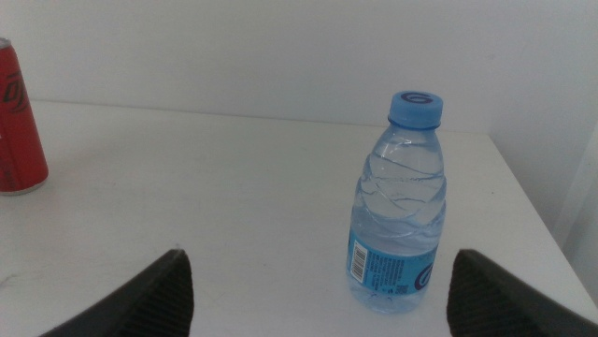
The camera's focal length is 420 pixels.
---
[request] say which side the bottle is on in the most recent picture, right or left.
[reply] right
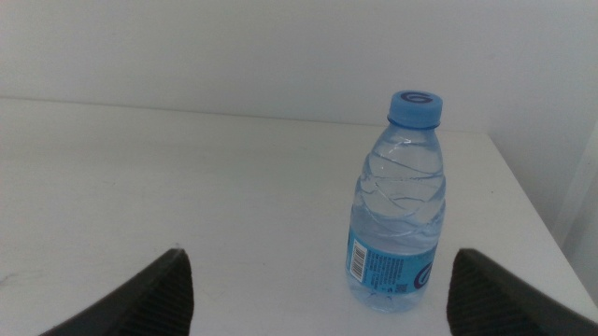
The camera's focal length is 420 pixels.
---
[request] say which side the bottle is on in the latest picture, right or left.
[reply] right
